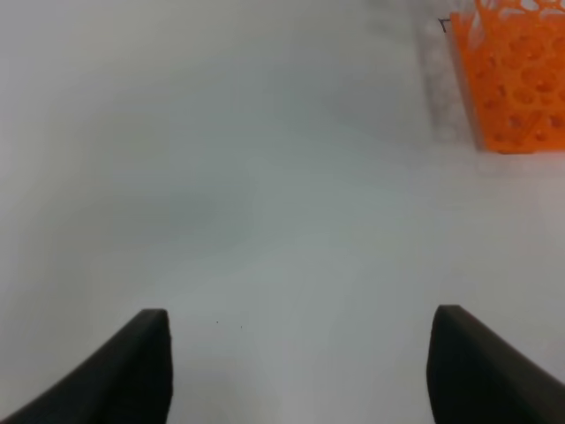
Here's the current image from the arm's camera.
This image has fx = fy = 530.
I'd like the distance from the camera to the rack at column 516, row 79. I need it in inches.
16.9
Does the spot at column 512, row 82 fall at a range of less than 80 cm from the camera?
Yes
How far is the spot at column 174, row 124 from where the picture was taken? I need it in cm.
44.2
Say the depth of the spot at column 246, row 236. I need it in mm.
389
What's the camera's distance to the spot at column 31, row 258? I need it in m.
0.371
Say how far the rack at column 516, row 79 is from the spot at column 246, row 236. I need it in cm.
24.8
